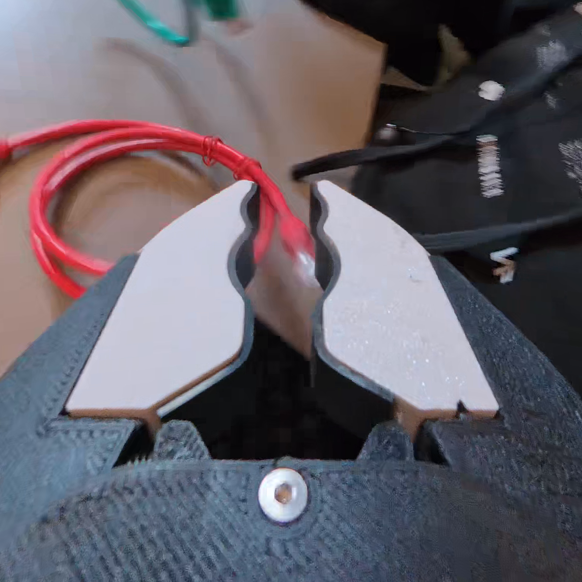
closest to lens, point (21, 36) or point (394, 334) = point (394, 334)
point (68, 420) distance from viewpoint (centimeters) = 7
point (306, 252) depth value (centimeters) = 25
